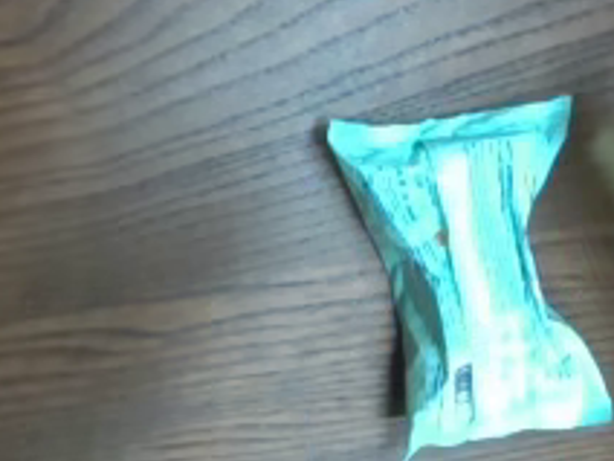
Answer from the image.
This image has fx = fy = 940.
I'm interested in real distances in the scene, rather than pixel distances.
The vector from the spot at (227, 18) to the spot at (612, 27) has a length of 14.5 cm.
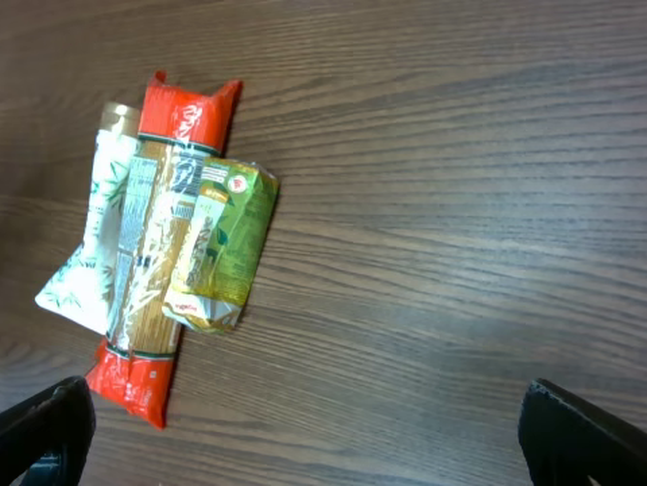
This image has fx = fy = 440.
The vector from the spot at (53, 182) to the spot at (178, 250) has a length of 23.1 cm.
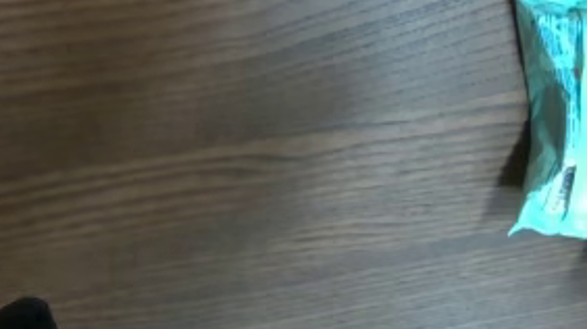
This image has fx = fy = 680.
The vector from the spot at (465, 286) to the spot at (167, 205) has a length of 16.3 cm.
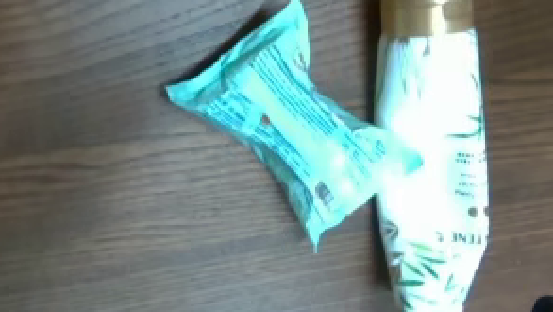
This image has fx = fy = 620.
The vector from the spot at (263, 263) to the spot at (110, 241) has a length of 9.3 cm.
